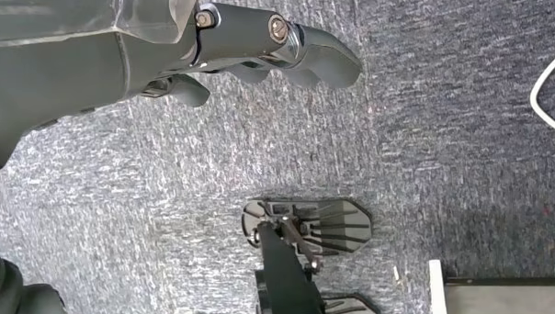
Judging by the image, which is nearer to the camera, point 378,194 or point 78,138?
point 378,194

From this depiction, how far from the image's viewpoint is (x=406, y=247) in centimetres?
67.6

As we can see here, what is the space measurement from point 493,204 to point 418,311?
0.23 m

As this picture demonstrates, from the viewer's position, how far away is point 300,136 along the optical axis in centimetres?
70.9

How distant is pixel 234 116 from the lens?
0.75m

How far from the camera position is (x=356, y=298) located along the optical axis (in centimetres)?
72.2

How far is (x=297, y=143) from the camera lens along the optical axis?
0.71 metres

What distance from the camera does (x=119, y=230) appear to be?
920 mm

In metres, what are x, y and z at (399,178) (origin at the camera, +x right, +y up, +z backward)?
(0.197, -0.036, -0.660)

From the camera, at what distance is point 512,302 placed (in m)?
0.56

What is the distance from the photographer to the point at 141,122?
32.78 inches

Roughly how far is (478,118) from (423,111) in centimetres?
7.7

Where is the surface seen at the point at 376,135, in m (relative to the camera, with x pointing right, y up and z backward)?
(0.159, 0.034, -0.660)

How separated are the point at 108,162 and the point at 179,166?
0.647 ft

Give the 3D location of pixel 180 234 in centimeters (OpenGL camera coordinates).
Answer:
(-21.4, -17.1, -85.2)

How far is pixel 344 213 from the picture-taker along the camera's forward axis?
69.4 centimetres

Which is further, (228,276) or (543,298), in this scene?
(228,276)

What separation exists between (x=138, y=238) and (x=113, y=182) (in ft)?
0.47

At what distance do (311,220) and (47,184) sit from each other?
0.71 meters

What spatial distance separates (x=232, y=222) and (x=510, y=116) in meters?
0.51

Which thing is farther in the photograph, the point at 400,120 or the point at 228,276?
the point at 228,276
